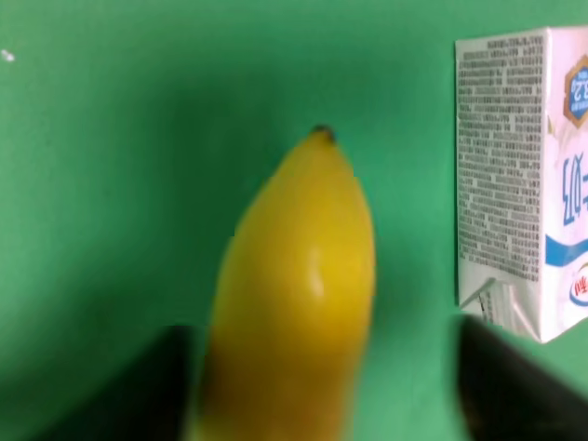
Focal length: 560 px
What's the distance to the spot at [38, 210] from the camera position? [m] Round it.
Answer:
0.14 m from the camera.
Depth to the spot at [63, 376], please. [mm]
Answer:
Depth: 155 mm.
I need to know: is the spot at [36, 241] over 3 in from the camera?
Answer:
yes
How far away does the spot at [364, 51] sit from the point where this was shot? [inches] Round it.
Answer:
It's 7 in away.
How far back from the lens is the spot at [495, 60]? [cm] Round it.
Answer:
About 19 cm.
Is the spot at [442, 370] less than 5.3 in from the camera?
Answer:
no
